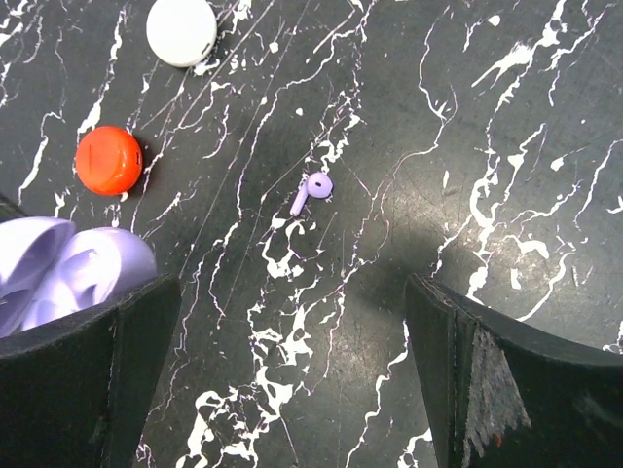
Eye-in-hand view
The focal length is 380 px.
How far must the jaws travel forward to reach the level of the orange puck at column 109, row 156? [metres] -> 0.133
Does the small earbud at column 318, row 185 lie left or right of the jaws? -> right
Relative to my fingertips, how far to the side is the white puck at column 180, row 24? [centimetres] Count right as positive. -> -7.7
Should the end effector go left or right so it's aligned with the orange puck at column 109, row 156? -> left
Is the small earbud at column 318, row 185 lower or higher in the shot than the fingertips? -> higher
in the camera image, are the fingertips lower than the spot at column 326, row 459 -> no
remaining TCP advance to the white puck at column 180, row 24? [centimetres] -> 19.0
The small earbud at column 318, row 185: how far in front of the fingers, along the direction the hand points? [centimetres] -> 9.3
